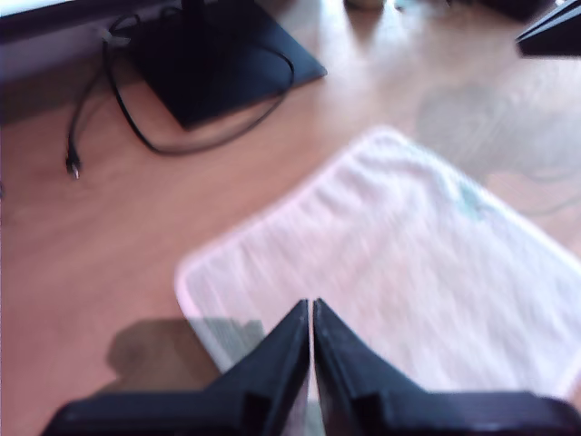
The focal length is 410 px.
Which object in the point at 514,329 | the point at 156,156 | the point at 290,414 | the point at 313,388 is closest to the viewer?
the point at 290,414

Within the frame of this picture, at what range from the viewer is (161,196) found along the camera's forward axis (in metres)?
0.359

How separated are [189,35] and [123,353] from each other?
36.0 cm

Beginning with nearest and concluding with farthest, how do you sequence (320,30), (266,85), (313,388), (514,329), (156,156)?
(313,388)
(514,329)
(156,156)
(266,85)
(320,30)

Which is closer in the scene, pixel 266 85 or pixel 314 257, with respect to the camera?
pixel 314 257

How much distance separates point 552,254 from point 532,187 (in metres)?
0.077

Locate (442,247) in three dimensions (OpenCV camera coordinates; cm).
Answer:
(12.7, 2.1, 35.9)

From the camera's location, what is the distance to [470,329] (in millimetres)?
319

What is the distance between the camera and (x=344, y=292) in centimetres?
32.6

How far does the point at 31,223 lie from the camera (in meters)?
0.332

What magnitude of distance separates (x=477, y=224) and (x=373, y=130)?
142 millimetres

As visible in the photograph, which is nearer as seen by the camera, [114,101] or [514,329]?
[514,329]

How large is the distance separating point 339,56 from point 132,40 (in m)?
0.236

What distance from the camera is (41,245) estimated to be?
32.2 cm

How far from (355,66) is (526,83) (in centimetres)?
21.1

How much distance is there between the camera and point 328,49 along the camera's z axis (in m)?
0.503

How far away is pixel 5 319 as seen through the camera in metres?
0.288

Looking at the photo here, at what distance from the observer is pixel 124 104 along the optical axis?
41.6 centimetres

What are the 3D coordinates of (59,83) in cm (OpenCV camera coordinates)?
(-24.4, -14.4, 42.4)

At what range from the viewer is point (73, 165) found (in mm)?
365

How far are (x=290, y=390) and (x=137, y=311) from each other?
0.240 m

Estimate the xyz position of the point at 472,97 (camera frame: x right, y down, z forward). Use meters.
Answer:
(0.204, -0.145, 0.479)
